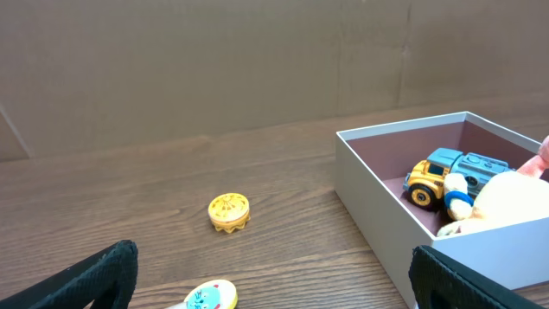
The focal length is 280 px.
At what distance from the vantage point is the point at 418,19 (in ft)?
1.833

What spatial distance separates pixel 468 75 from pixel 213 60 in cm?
56.8

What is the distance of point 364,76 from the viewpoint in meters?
0.597

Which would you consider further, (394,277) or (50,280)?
(394,277)

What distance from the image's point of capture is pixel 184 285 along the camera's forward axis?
0.930 feet

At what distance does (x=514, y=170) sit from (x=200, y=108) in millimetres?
509

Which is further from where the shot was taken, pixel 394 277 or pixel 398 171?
pixel 398 171

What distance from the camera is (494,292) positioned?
6.3cm

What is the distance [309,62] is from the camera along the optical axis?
564 millimetres

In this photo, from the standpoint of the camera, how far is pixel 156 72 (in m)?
0.527

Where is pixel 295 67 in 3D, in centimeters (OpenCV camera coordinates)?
(4.2, -17.4, 56.5)

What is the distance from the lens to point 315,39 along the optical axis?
54.5 cm

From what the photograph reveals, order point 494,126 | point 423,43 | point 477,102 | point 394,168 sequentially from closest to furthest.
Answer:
point 494,126, point 394,168, point 423,43, point 477,102

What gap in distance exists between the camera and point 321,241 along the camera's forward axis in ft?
1.045

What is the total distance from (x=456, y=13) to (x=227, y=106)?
0.502 m

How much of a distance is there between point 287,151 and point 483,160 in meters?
0.293

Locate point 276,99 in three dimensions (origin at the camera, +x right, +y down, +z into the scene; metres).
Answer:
(0.004, -0.116, 0.589)

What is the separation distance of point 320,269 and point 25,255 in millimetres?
354

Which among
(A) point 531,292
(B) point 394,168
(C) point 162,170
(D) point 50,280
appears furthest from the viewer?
(C) point 162,170

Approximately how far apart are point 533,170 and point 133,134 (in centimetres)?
62.7

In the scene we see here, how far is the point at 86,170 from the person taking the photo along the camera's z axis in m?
0.511

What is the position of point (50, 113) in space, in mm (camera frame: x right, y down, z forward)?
(-427, -78, 532)

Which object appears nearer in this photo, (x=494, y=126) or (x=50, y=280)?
(x=50, y=280)
